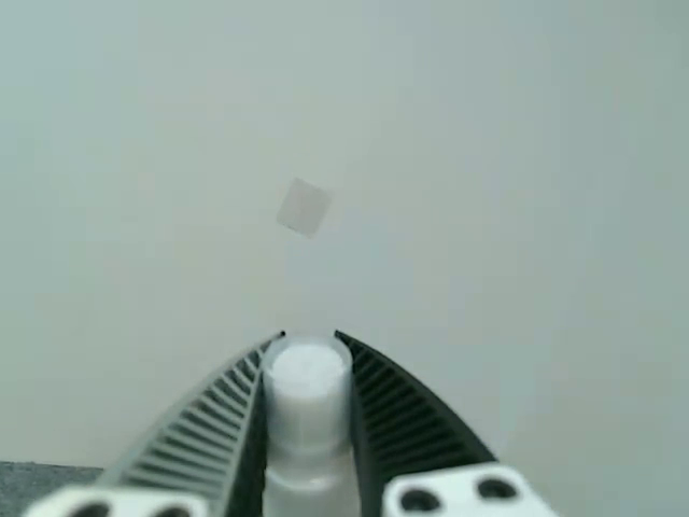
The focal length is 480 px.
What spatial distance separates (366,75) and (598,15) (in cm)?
22.5

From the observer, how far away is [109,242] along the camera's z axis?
0.432m

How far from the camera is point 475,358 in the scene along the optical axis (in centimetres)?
52.0

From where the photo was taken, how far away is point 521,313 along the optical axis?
0.516 metres

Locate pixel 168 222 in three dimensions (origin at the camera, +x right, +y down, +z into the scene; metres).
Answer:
(-0.156, -0.037, 0.437)

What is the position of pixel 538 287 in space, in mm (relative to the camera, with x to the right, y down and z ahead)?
(207, 24, 512)

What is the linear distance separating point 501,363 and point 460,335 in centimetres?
5.9

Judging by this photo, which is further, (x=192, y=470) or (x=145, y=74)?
(x=145, y=74)

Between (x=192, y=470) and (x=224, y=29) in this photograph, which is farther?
(x=224, y=29)

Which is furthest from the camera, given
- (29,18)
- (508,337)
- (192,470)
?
(508,337)

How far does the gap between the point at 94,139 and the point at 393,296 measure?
0.305m

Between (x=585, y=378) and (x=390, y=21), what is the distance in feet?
1.403

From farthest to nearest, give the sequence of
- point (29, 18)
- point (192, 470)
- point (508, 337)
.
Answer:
point (508, 337)
point (29, 18)
point (192, 470)

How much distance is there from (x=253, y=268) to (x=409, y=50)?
0.803 feet

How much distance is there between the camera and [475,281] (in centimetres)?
50.0

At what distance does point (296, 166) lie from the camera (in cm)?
44.5

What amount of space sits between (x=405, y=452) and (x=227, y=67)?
402 millimetres

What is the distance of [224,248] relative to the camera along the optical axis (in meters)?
0.452

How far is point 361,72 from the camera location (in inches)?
17.14

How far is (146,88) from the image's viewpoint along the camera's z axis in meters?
0.409

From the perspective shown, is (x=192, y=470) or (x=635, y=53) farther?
(x=635, y=53)

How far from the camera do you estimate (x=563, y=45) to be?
17.86 inches

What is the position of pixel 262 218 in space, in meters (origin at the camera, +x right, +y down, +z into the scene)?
(-0.075, -0.043, 0.451)
